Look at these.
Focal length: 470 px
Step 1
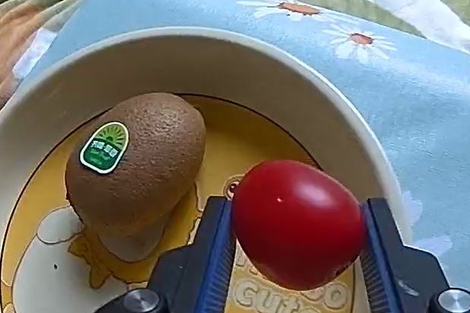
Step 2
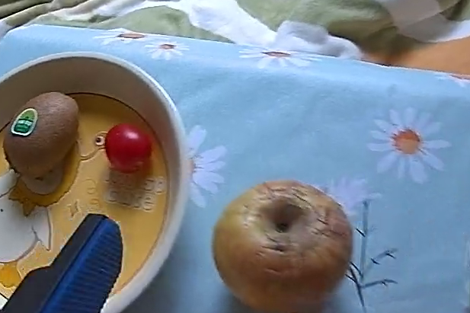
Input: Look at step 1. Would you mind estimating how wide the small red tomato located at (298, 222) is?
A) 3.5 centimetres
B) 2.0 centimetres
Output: A
